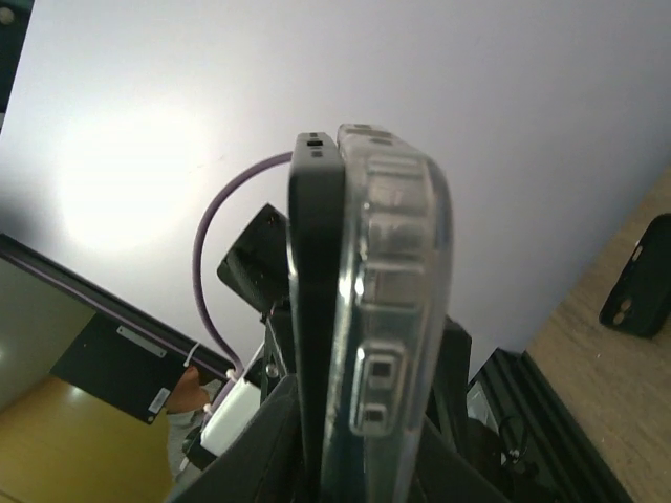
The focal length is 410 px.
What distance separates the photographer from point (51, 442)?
119.34 inches

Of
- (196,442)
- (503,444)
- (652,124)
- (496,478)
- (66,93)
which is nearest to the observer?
(496,478)

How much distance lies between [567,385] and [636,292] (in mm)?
135

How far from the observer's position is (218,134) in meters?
0.65

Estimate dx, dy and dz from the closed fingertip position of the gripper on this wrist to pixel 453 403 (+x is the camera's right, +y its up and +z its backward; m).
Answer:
(0.048, -0.029, -0.074)

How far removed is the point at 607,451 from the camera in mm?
398

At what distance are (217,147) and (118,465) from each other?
3.34 meters

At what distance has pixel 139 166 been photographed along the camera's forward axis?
0.68 metres

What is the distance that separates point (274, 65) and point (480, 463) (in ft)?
1.89

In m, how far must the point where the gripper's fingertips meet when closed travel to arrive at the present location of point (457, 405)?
0.09

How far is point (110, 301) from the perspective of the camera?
0.77m

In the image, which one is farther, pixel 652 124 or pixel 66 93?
pixel 66 93

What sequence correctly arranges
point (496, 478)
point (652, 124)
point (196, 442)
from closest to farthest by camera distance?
point (496, 478) → point (196, 442) → point (652, 124)

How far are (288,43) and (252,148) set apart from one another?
0.16 metres

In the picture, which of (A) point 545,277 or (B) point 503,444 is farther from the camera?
(A) point 545,277

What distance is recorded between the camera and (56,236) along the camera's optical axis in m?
0.74

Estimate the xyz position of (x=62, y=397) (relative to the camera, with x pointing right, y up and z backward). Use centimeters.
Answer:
(-210.4, -113.6, -314.1)

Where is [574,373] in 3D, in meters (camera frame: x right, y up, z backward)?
(0.293, -0.149, -0.494)

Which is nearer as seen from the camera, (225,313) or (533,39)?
(533,39)

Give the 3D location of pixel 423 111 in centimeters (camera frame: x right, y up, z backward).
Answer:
(13.5, 21.1, -61.6)

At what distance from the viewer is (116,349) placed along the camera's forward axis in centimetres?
85.0

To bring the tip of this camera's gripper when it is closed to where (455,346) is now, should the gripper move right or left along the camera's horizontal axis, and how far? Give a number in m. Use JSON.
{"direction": "right", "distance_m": 0.056}

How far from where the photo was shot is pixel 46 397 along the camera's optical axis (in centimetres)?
312.0

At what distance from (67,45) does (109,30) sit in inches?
3.05

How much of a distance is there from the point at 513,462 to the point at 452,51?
1.836ft

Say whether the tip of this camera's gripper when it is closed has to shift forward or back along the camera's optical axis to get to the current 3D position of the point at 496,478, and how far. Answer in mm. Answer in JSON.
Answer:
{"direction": "forward", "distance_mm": 283}

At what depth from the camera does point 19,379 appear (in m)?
3.13
